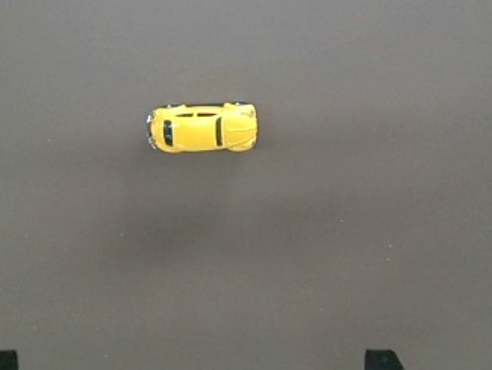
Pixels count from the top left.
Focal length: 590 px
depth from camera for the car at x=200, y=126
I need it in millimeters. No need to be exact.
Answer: The distance between the lens and the car at x=200, y=126 is 573 mm.
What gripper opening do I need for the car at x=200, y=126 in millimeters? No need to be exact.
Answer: Measured across, the car at x=200, y=126 comes to 47 mm.
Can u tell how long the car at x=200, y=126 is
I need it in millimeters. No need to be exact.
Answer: Taking its longest dimension, the car at x=200, y=126 measures about 108 mm.
